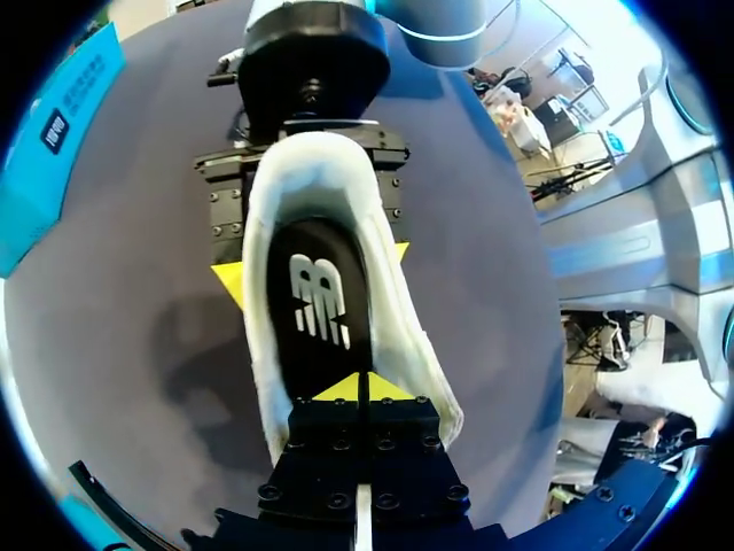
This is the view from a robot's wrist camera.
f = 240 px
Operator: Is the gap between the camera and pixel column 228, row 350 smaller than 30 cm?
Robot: Yes
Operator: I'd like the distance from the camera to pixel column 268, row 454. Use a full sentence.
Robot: Looking through the camera, pixel column 268, row 454 is about 15.0 cm away.
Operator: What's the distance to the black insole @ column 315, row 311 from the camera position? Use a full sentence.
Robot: The depth at the black insole @ column 315, row 311 is 12.0 cm.
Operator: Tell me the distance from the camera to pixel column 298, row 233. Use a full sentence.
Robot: From the lens, pixel column 298, row 233 is about 11.8 cm away.
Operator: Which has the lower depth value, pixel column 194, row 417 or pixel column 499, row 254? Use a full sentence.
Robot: Pixel column 194, row 417 and pixel column 499, row 254 differ in depth, and the closer of them is pixel column 194, row 417.
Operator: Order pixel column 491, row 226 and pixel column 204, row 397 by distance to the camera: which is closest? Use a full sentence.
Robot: Of pixel column 491, row 226 and pixel column 204, row 397, the shallower in depth is pixel column 204, row 397.
